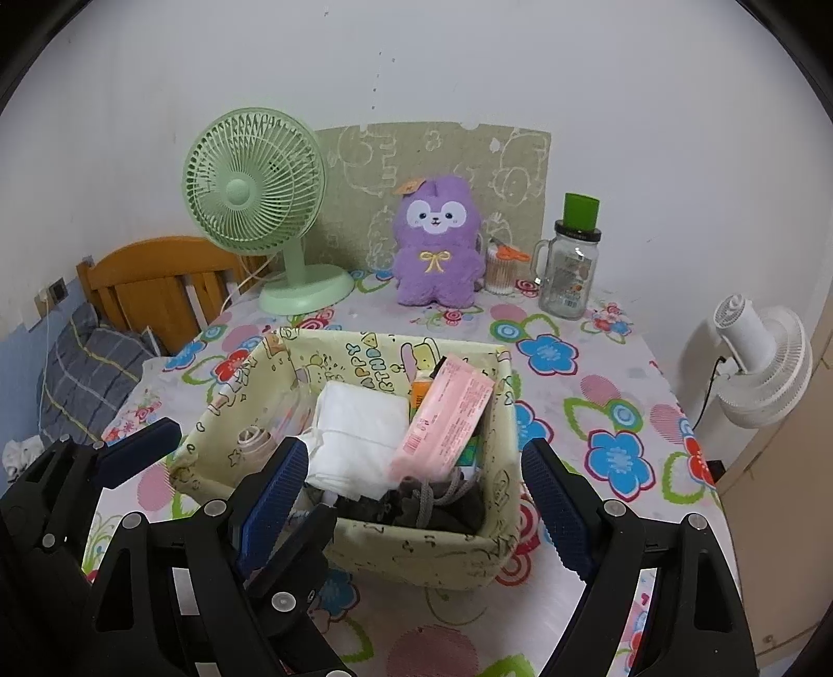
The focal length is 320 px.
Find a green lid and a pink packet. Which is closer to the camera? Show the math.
Green lid: pixel (579, 208), depth ≈ 36.3 cm
Pink packet: pixel (452, 408), depth ≈ 21.1 cm
Comparison: 21.1 < 36.3
Closer: pink packet
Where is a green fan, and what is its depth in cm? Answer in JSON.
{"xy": [253, 179], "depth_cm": 31.6}
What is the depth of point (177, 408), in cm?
31.3
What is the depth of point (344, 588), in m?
0.18
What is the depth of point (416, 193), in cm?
46.7
